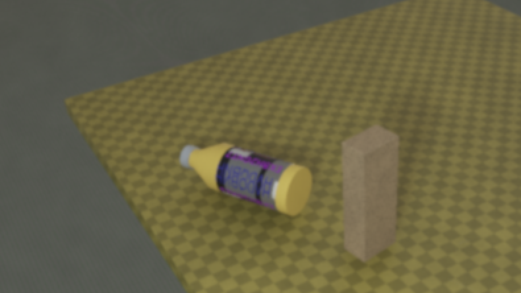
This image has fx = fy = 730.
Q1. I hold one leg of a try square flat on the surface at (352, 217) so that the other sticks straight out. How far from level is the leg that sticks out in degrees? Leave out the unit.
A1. 0

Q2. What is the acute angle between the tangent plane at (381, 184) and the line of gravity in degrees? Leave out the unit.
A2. 0

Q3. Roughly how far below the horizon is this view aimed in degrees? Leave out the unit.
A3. 33

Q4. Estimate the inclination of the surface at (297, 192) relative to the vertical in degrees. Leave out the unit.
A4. 0

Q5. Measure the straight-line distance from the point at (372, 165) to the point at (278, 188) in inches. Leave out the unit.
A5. 6.1

